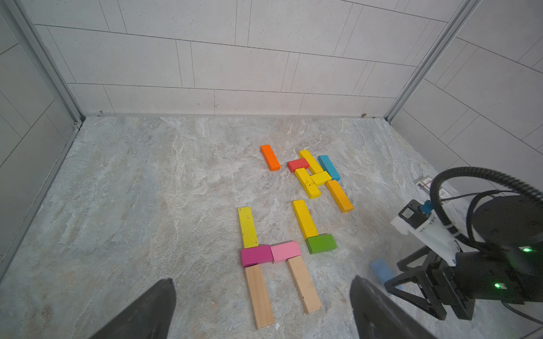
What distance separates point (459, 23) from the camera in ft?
1.96

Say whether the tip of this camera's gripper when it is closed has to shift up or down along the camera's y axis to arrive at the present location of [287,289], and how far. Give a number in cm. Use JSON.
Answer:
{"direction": "down", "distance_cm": 13.9}

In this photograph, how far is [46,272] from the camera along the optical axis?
299mm

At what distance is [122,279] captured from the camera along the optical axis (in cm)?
30.9

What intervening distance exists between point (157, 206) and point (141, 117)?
29.8 centimetres

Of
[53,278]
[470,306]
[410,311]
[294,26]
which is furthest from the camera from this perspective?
[294,26]

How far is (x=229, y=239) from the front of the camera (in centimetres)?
37.9

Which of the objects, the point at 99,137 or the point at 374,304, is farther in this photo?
the point at 99,137

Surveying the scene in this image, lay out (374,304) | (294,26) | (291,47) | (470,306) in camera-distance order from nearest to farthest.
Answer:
(374,304) → (470,306) → (294,26) → (291,47)

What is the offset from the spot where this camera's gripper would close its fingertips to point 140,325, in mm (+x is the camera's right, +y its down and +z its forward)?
(-42, -3, -31)

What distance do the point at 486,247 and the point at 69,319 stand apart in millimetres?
586

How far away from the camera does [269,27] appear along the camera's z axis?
511 millimetres

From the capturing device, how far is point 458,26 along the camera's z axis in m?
0.60

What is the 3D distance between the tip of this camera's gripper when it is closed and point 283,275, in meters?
0.29

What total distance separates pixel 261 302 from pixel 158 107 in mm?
584

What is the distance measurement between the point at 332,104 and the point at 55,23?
0.79 meters

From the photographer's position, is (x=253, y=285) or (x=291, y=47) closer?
(x=253, y=285)

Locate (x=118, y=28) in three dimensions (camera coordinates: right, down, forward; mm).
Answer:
(-340, -327, 443)

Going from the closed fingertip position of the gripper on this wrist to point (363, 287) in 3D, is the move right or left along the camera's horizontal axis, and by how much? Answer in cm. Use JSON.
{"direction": "right", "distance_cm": 4.5}

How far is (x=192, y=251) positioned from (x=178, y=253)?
0.082ft

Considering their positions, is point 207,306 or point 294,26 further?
point 294,26

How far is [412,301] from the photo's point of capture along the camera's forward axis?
301 millimetres

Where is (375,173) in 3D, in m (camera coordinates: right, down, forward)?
(0.338, -0.010, 0.572)

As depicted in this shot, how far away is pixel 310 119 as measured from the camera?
27.37 inches

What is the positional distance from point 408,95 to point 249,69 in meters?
0.66

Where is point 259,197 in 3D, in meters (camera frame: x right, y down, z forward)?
(-0.012, 0.045, 0.450)

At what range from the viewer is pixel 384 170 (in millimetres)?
590
